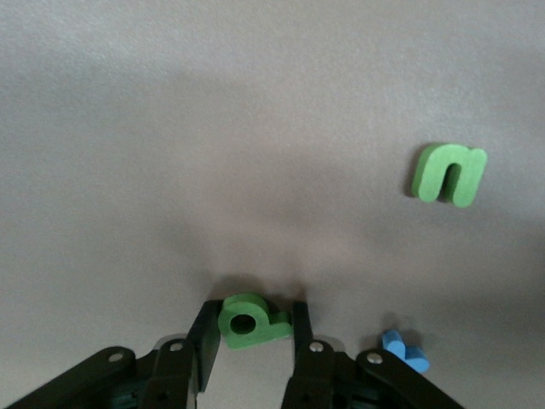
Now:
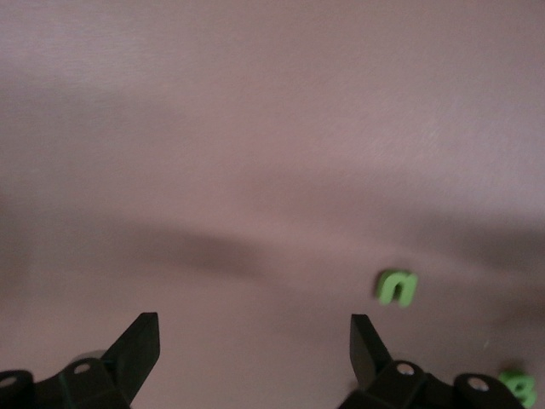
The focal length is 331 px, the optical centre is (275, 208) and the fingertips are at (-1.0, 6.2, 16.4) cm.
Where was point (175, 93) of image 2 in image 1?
out of view
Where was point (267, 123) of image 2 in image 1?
out of view
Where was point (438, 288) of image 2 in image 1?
[523, 179]
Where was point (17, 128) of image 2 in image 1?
out of view
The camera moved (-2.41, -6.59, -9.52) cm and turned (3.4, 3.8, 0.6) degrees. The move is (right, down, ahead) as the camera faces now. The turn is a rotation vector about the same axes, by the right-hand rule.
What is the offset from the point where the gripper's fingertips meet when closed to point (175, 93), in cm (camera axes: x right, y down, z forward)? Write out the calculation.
In image 1: out of view, so can't triangulate
Depth ~ 20.0 cm
Right of the camera = (x - centre x) * depth / focal length = (175 - 275) * 20.0 / 331 = -6.0 cm
Down from the camera = (y - centre y) * depth / focal length = (93 - 208) * 20.0 / 331 = -6.9 cm
Offset = (right, down, depth) - fingertips = (-6.0, -6.9, 20.0) - (-1.0, 6.2, 16.4) = (-5.0, -13.1, 3.6) cm
Between the fingers? no
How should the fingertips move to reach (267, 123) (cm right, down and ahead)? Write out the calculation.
In image 1: out of view, so can't triangulate
Depth ~ 20.7 cm
Right of the camera = (x - centre x) * depth / focal length = (267 - 275) * 20.7 / 331 = -0.5 cm
Down from the camera = (y - centre y) * depth / focal length = (123 - 208) * 20.7 / 331 = -5.3 cm
Offset = (right, down, depth) - fingertips = (-0.5, -5.3, 20.7) - (-1.0, 6.2, 16.4) = (0.5, -11.5, 4.3) cm
Between the fingers? no
